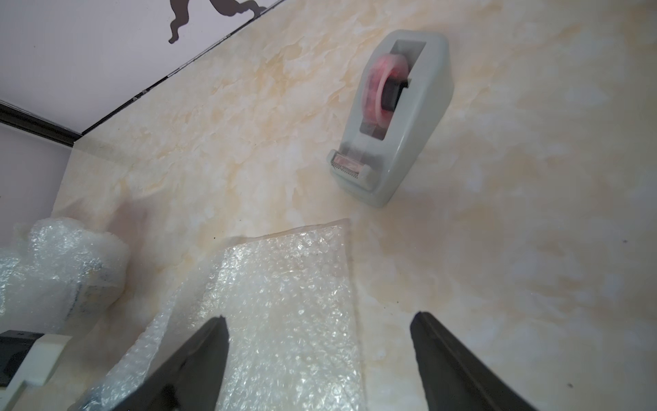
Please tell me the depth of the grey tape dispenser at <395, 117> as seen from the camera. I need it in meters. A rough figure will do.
Around 0.17 m.
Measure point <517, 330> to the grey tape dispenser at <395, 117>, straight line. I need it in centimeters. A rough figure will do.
Approximately 15 cm.
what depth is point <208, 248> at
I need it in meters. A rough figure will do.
Depth: 0.28 m.
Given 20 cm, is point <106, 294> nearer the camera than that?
No.
